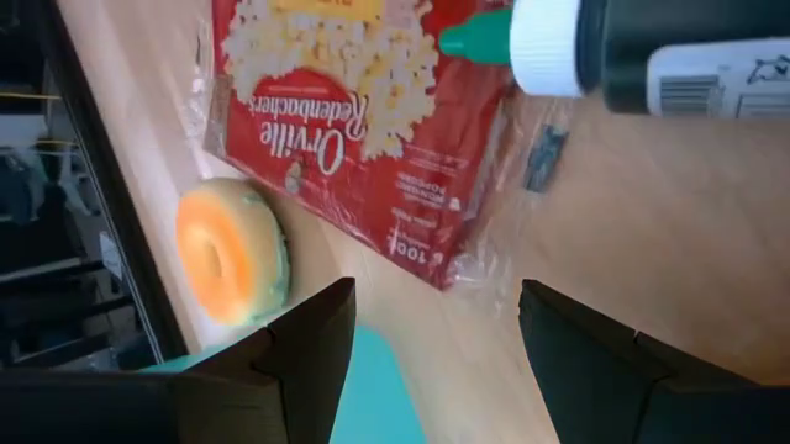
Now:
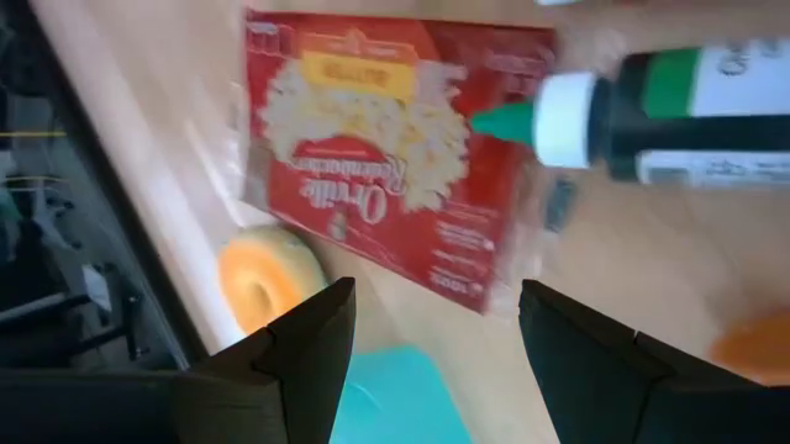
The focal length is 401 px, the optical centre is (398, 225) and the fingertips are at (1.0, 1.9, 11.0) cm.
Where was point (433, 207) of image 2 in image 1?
[394, 155]
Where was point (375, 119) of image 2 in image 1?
[339, 47]
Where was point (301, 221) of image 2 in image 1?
[259, 172]
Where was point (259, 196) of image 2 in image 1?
[219, 143]
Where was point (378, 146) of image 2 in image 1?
[339, 80]
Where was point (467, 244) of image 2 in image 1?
[429, 202]
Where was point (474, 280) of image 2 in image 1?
[434, 247]
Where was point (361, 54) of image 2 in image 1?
out of view
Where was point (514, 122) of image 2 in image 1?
[489, 36]
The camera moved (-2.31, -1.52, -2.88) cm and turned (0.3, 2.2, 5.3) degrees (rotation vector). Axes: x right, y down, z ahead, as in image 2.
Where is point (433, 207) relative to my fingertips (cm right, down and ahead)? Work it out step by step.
Same point in image 1: (394, 155)
Lens distortion: small
Without the rotation = (394, 155) rotated by (-0.3, -2.2, -5.3) degrees = (372, 158)
Parallax in x = 372 - 433 = -61 px
Pixels from centre = 372 - 398 = -26 px
Depth = (focal length * move right - pixels from centre * move ahead) / parallax = (401 * (-2.31) - (-26) * (-2.88)) / (-61) = (-926.31 - 74.88) / (-61) = -1001.19 / (-61) = 16.4 cm
Right of the camera = (x - centre x) * depth / focal length = (433 - 398) * 16.4 / 401 = 1.4 cm
Down from the camera = (y - centre y) * depth / focal length = (207 - 225) * 16.4 / 401 = -0.7 cm
Offset = (right, down, depth) - fingertips = (1.4, -0.7, 16.4) - (1.0, 1.9, 11.0) = (0.4, -2.6, 5.4) cm
If I closed now, would that point be between the fingertips? no
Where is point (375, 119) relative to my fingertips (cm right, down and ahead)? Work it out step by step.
Same point in image 1: (339, 47)
Lens distortion: small
Without the rotation = (339, 47) rotated by (-0.3, -2.2, -5.3) degrees = (307, 55)
Parallax in x = 307 - 375 = -68 px
Pixels from centre = 307 - 398 = -91 px
Depth = (focal length * move right - pixels from centre * move ahead) / parallax = (401 * (-2.31) - (-91) * (-2.88)) / (-68) = (-926.31 - 262.08) / (-68) = -1188.39 / (-68) = 17.5 cm
Right of the camera = (x - centre x) * depth / focal length = (375 - 398) * 17.5 / 401 = -1.0 cm
Down from the camera = (y - centre y) * depth / focal length = (119 - 225) * 17.5 / 401 = -4.6 cm
Offset = (right, down, depth) - fingertips = (-1.0, -4.6, 17.5) - (1.0, 1.9, 11.0) = (-2.0, -6.5, 6.5) cm
If I closed now, would that point be between the fingertips? no
